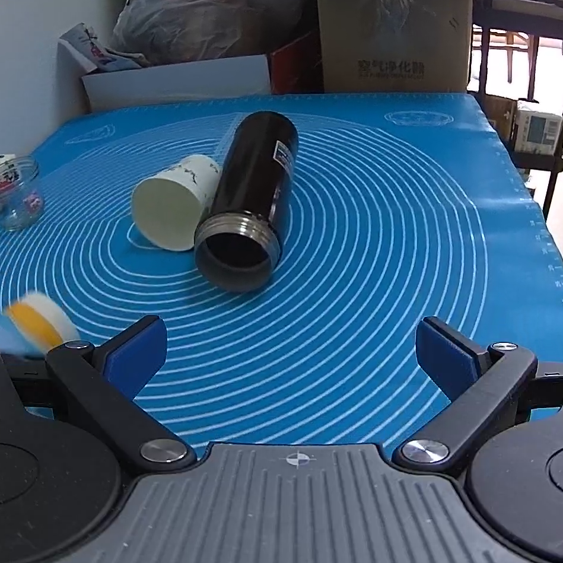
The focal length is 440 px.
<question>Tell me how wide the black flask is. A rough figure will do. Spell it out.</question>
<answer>six centimetres</answer>
